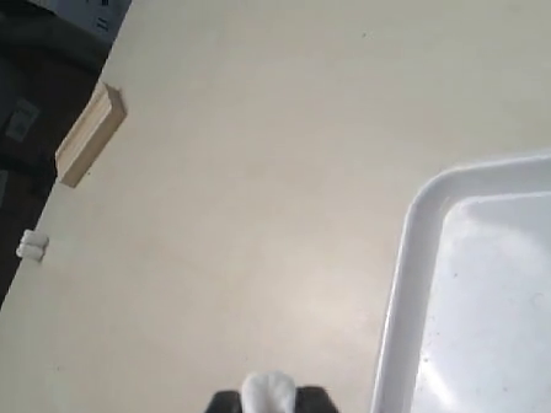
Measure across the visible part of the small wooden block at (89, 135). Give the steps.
Actual size ≈ 11.8 cm
Endpoints: (62, 181), (117, 91)
Size in pixels = √((117 − 62)² + (181 − 91)²) = 105 px
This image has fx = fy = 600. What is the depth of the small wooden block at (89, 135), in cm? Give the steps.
Distance from the camera = focal length × actual size / size in pixels = 600 × 11.8 / 105 = 67.4 cm
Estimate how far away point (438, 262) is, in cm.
31.3
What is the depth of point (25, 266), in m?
0.737
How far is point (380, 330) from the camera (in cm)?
32.8
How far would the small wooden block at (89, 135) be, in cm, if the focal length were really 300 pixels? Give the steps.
Distance from the camera = focal length × actual size / size in pixels = 300 × 11.8 / 105 = 33.7 cm
